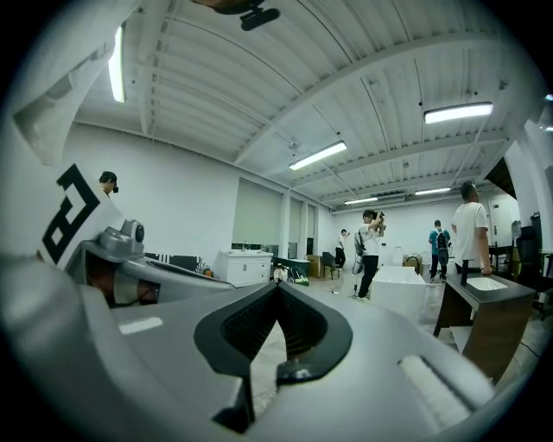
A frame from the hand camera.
Depth-wise, how much farther is the point at (295, 160) than the point at (238, 111)?
3.8 ft.
how much further back is the point at (355, 179) compared to the point at (368, 233)
3.8 ft.
Tell me how far it is between the point at (295, 160) and the point at (355, 179).
6.0 ft.
I need the actual distance from the point at (238, 111) to the point at (368, 233), not the on-screen one.
9.5 ft.
Give the depth of the point at (267, 182) relative to the camera.
11.3 ft.
